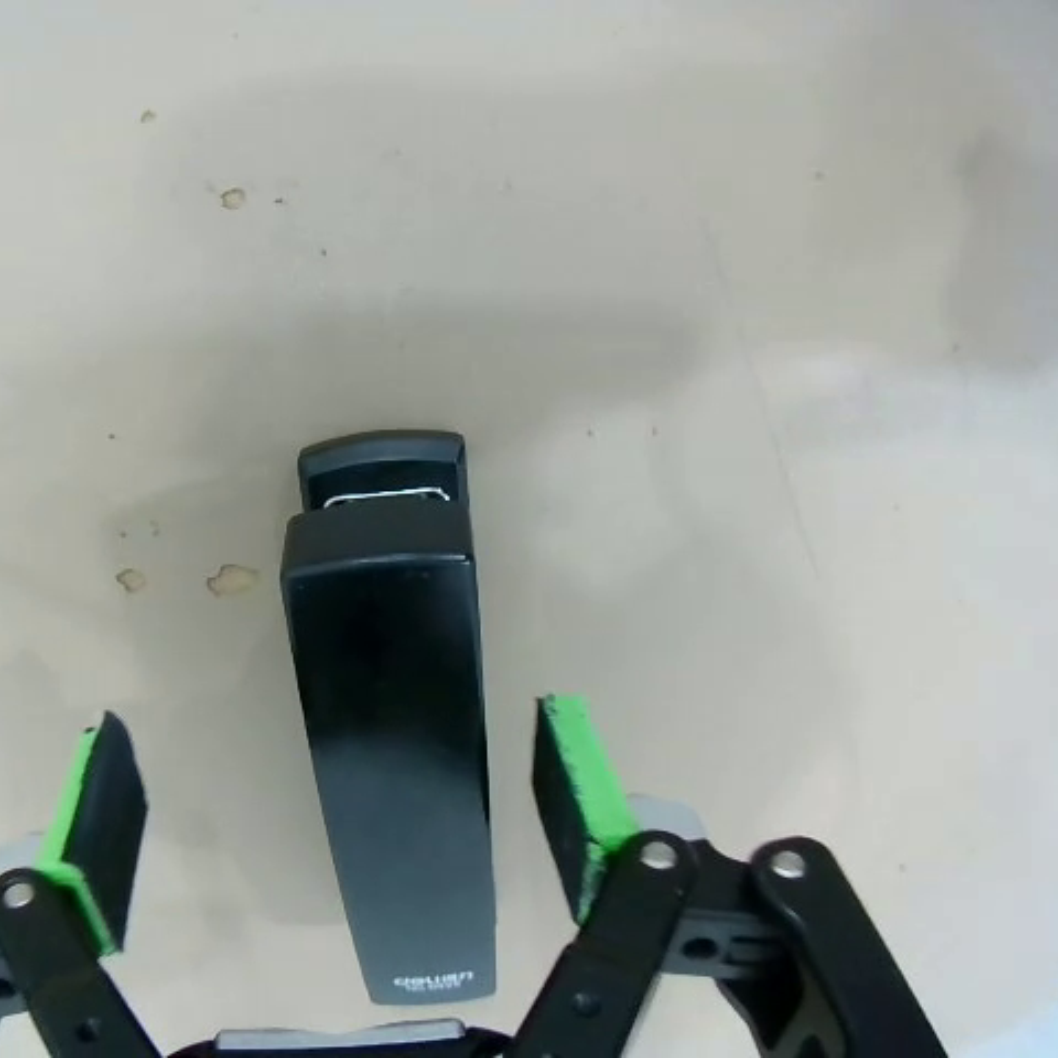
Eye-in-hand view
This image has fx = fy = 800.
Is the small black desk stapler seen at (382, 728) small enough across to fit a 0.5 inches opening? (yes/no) no
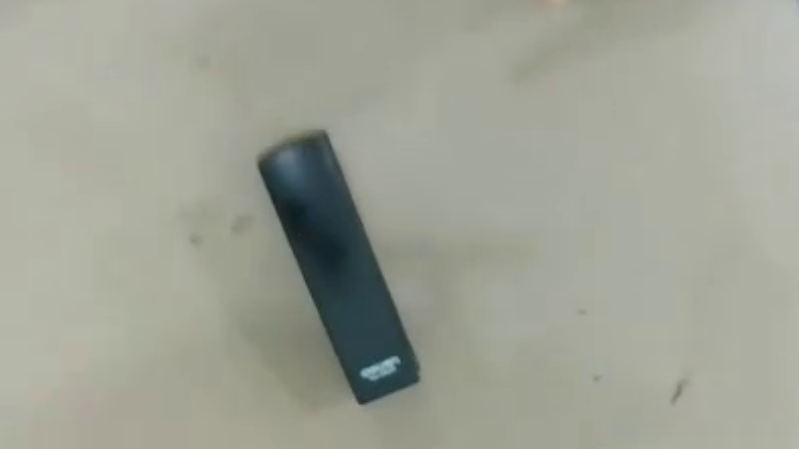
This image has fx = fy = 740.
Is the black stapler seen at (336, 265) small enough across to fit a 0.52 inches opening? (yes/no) no
